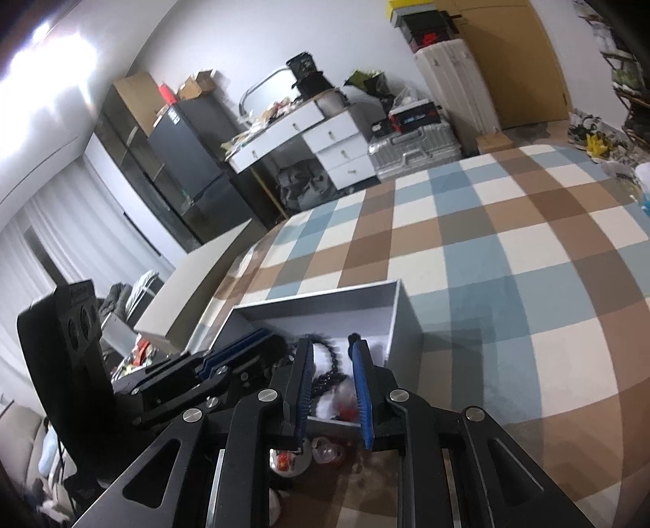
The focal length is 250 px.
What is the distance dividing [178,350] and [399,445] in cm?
47.8

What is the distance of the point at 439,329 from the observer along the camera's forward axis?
0.619 ft

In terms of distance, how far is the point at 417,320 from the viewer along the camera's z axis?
0.586ft

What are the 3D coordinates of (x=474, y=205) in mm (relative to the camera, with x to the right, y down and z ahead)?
(181, -98, 273)

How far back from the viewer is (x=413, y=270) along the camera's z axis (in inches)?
9.96

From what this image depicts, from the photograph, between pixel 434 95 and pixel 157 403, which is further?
pixel 434 95

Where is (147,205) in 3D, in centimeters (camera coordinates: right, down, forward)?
(-208.5, -86.1, 216.1)

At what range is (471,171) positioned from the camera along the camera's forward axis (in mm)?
331

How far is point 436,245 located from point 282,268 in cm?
25.1

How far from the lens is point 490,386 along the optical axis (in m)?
0.13

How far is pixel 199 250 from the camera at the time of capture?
71.6cm

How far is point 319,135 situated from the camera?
1.36 metres

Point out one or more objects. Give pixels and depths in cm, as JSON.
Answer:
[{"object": "box", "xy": [321, 297], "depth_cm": 19.7}]

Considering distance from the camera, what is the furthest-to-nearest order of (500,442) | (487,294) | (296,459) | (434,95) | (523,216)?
1. (434,95)
2. (523,216)
3. (487,294)
4. (296,459)
5. (500,442)

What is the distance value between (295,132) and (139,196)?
6.754 feet

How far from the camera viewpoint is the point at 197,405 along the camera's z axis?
3.95 inches

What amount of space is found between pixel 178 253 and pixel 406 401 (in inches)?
125.87

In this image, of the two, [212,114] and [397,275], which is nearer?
[397,275]
